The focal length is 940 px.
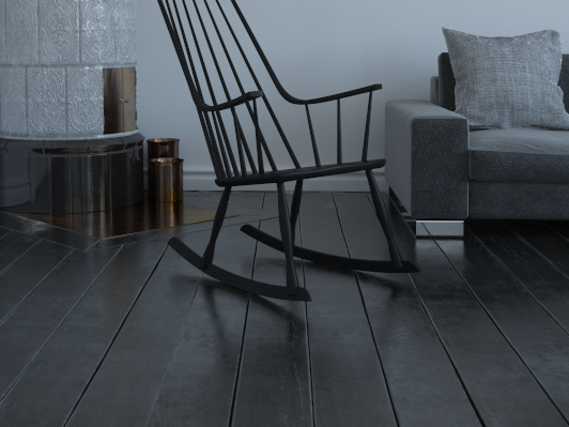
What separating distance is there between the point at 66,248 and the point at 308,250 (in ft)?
3.05

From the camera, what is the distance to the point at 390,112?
4.47 meters

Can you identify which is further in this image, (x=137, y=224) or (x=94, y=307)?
(x=137, y=224)

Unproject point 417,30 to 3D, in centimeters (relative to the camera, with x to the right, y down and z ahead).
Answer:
(68, -94, 481)

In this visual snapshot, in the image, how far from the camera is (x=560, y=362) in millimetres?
2428

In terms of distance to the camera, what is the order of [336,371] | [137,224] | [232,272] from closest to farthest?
1. [336,371]
2. [232,272]
3. [137,224]

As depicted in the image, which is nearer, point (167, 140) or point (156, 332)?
point (156, 332)

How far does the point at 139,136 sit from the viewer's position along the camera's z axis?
15.0 feet

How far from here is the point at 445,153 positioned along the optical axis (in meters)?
3.77

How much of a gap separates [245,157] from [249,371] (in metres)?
2.70

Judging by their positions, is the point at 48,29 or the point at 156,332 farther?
the point at 48,29

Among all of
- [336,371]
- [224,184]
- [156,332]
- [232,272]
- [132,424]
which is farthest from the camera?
[232,272]

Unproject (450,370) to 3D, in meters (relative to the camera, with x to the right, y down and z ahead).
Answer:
(0.39, 0.37, 2.36)

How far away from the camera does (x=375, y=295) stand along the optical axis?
300 centimetres

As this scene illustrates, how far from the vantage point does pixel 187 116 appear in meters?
4.90

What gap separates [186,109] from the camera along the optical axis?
193 inches

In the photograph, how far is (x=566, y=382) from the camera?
2.29m

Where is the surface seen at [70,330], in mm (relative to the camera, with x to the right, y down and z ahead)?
(-591, 320, 2612)

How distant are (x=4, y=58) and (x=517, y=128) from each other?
2340 millimetres

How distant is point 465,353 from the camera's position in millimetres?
2478

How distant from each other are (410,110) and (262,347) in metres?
1.83

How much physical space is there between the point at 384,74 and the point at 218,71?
1670 millimetres

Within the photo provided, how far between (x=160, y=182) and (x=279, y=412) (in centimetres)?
263
